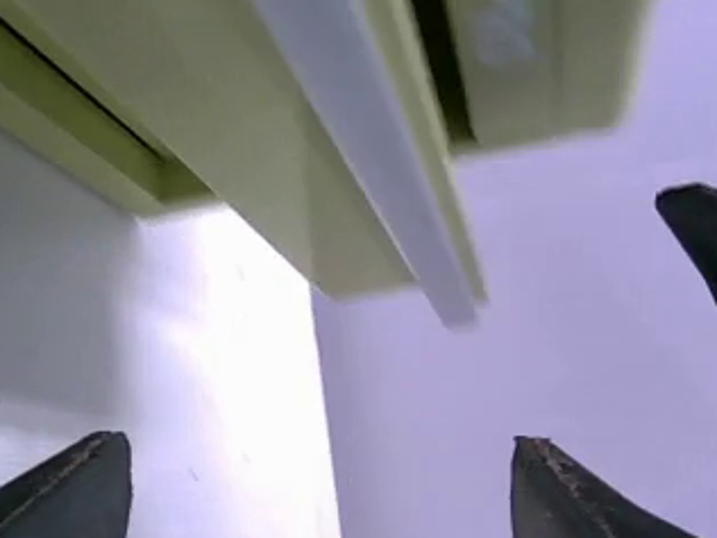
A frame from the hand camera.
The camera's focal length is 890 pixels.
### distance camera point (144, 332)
0.361 m

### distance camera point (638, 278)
0.684 m

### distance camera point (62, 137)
0.298 m

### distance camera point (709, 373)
0.656 m

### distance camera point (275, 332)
0.551 m

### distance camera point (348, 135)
0.163 m

